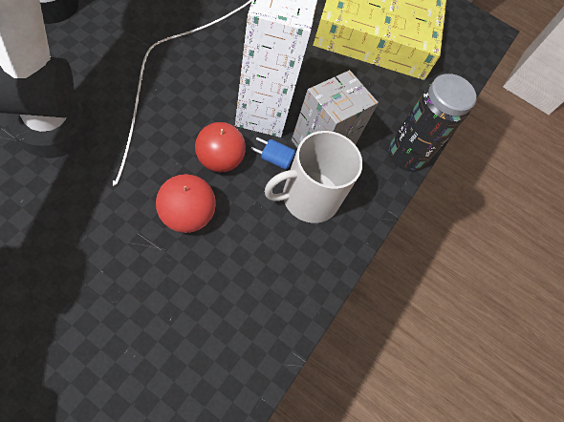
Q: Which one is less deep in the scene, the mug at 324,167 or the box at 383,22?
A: The mug
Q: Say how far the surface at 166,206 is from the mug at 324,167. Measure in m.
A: Approximately 0.231 m
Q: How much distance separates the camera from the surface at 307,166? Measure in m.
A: Approximately 0.642 m
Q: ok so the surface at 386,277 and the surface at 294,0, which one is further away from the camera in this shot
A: The surface at 386,277
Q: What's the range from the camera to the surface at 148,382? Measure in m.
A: Approximately 0.507 m
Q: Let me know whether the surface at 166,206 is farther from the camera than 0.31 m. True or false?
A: True
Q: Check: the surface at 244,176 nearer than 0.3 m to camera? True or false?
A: False
